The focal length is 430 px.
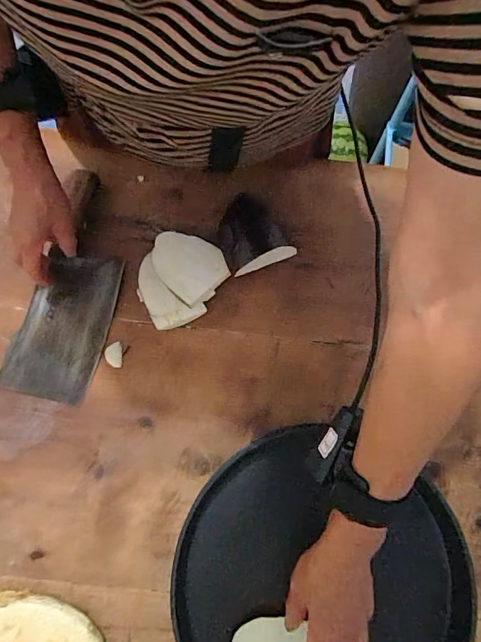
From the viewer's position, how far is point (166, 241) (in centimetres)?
55.6

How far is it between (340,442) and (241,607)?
0.713 ft

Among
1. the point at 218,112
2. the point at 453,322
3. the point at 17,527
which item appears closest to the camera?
the point at 453,322

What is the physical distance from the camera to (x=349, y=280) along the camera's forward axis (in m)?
0.57

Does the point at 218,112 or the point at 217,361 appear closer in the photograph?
the point at 218,112

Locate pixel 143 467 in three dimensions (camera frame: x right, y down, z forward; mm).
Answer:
(-115, 172, 513)

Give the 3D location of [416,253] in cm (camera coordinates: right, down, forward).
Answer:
(10.4, -4.0, 24.7)

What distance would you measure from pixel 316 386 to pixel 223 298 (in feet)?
0.54

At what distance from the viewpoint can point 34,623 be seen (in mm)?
459

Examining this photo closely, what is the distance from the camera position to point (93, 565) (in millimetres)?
489

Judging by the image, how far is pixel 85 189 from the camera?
58.3 centimetres

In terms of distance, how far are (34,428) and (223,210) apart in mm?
366

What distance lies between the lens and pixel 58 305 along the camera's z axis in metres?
0.55

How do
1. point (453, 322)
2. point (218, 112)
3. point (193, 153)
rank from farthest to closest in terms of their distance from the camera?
point (193, 153) → point (218, 112) → point (453, 322)

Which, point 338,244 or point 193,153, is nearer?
point 193,153

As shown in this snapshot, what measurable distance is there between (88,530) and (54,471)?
3.07 inches

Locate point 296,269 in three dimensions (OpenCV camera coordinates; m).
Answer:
(0.077, -0.070, 0.575)

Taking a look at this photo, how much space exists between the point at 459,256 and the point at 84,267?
0.47m

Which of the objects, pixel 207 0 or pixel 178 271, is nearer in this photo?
pixel 207 0

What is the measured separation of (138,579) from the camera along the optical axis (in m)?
0.49

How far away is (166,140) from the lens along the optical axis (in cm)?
41.6

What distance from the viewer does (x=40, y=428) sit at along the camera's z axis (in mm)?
524

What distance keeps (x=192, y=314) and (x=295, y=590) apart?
0.31 meters
